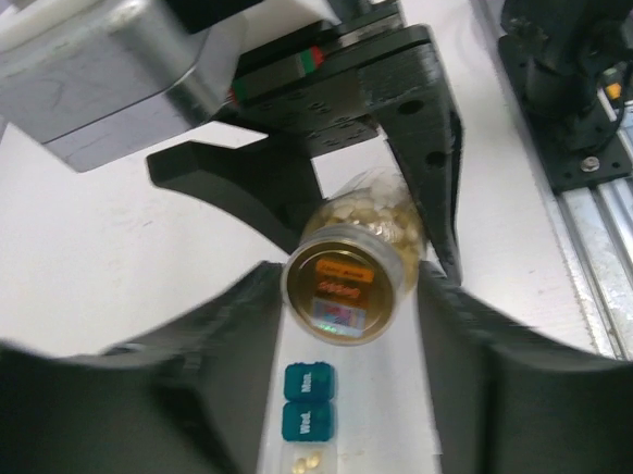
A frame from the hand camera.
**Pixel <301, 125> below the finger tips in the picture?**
No

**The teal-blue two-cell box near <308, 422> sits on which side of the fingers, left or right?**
Left

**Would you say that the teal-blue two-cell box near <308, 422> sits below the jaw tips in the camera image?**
Yes

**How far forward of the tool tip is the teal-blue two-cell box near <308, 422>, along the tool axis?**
About 0.7 centimeters

